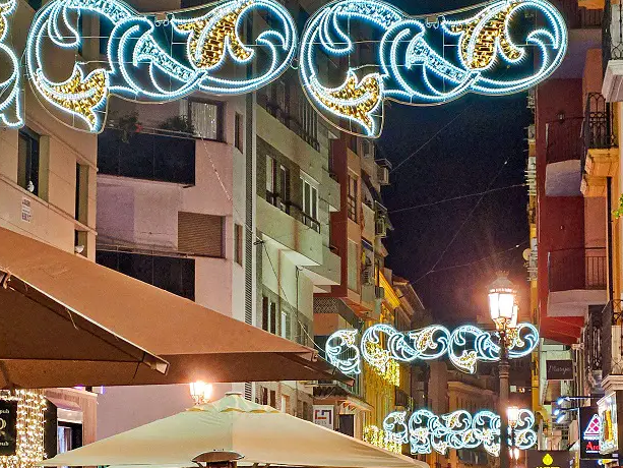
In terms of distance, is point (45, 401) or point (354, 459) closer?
point (354, 459)

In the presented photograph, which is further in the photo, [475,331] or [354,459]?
[475,331]

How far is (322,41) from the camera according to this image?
14.3m

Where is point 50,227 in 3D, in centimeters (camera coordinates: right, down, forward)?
(-460, -12, 2586)

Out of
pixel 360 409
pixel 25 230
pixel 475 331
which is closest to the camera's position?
pixel 25 230

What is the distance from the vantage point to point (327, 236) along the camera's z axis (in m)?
52.8

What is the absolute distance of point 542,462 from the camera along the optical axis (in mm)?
45441

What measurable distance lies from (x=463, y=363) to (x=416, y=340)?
208 centimetres

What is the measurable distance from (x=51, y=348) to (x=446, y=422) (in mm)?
46037

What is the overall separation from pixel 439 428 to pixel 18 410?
2866 centimetres

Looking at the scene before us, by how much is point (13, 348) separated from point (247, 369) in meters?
4.76

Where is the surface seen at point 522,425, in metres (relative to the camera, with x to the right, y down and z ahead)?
(6.33, 5.74, 44.32)

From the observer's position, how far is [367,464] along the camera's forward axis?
13.8 metres

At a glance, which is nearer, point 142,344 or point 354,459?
point 142,344

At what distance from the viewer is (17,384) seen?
9.31 meters

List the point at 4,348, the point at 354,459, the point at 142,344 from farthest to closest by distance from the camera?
1. the point at 354,459
2. the point at 142,344
3. the point at 4,348

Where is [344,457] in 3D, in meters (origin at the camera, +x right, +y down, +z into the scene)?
(0.30, 2.04, 13.47)

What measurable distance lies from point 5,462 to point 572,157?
18.1 meters

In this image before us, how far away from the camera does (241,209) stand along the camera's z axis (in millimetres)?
41018

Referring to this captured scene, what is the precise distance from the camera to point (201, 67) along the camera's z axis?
1442 cm

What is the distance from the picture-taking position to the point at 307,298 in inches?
2095

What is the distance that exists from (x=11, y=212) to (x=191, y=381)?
14.3 metres

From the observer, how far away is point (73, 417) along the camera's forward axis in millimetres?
27649
